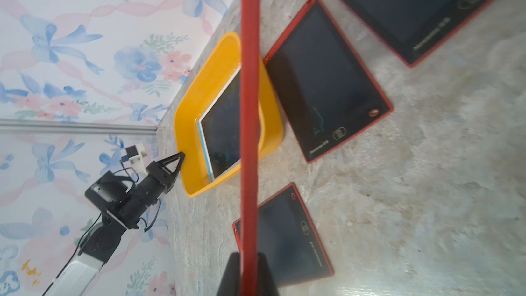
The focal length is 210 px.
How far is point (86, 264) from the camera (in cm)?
45.2
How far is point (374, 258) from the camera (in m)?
0.292
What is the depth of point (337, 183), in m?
0.333
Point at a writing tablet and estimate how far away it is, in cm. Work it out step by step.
Position in the image: (333, 99)
Edge pixels: (280, 101), (354, 51)
Size in pixels = √((354 - 280)² + (101 - 51)²) = 89 px
Real size ≈ 14.7 cm
Depth = focal length × real size / size in pixels = 210 × 14.7 / 89 = 34.7 cm
